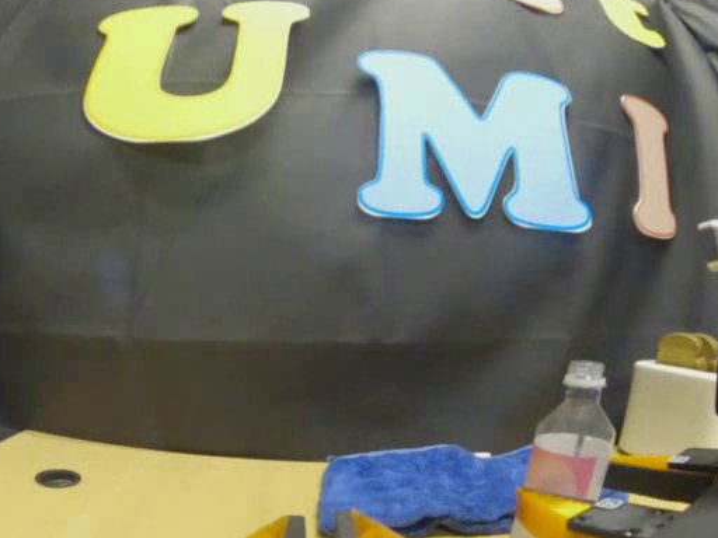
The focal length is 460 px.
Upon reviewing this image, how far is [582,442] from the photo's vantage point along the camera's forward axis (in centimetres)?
26.6

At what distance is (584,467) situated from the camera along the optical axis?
0.258 metres

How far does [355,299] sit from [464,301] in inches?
6.20

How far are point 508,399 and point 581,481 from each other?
37.9 cm

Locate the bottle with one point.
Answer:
[560,472]

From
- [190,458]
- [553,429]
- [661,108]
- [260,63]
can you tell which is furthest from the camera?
[661,108]

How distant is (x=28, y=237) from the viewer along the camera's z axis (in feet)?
1.643

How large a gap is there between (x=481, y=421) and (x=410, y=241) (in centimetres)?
31.7

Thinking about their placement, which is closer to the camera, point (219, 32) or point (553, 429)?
point (553, 429)

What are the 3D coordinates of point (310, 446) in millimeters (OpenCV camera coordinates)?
(-64, 279, 575)

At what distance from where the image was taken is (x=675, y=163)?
2.390 ft

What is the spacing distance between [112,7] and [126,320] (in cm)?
64.9

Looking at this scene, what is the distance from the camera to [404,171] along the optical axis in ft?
2.062

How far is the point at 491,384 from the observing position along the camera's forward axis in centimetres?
62.2

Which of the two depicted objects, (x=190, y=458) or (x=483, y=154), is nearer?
(x=190, y=458)

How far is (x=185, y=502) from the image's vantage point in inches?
15.79

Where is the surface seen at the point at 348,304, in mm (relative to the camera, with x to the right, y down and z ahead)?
(-14, 53, 591)

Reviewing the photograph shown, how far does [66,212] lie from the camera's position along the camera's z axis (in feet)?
1.708
